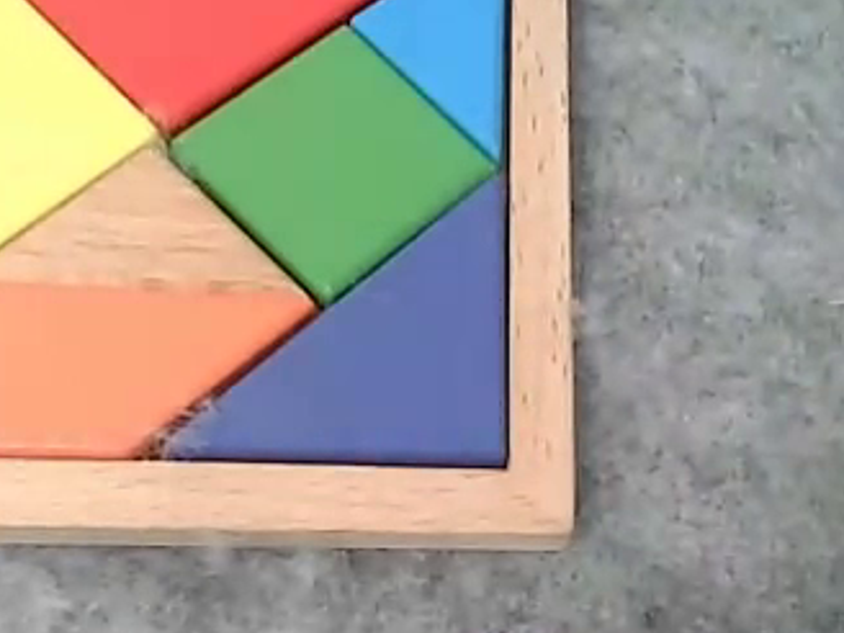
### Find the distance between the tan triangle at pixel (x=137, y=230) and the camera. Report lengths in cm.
17.5

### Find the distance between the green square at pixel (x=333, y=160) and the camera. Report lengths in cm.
18.3

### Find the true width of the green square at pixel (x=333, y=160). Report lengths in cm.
3.6

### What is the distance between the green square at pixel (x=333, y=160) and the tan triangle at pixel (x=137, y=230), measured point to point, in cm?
3.1

